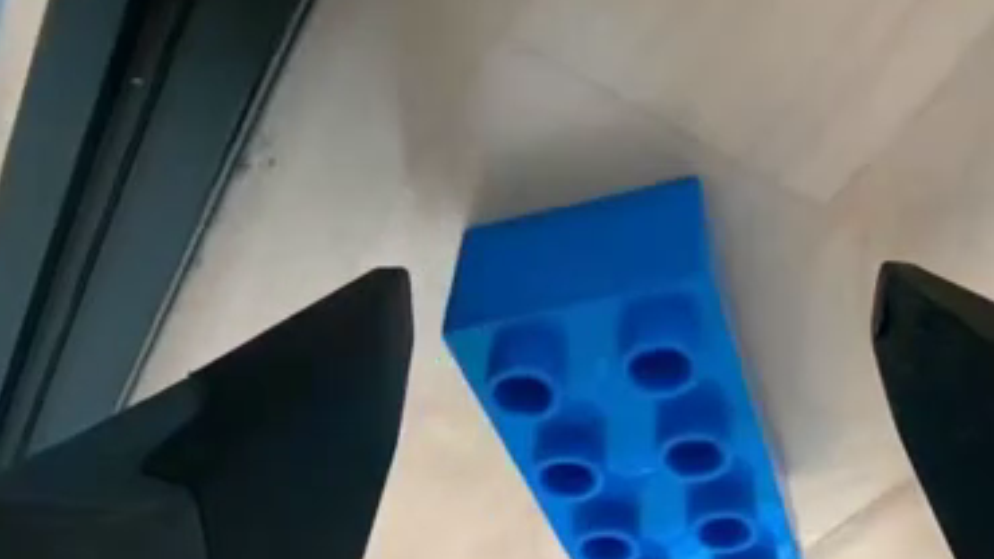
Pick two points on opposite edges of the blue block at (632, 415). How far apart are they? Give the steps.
Actual size ≈ 3.0 cm
Opposite edges: (505, 450), (746, 385)
Size in pixels = √((746 - 505)² + (450 - 385)²) = 250 px
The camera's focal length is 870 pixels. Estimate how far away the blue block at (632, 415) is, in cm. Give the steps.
Depth = focal length × actual size / size in pixels = 870 × 3.0 / 250 = 10.4 cm
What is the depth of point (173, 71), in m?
0.09
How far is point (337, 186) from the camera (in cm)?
10.5
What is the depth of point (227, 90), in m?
0.09
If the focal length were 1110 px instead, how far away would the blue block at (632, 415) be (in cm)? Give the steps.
Depth = focal length × actual size / size in pixels = 1110 × 3.0 / 250 = 13.3 cm
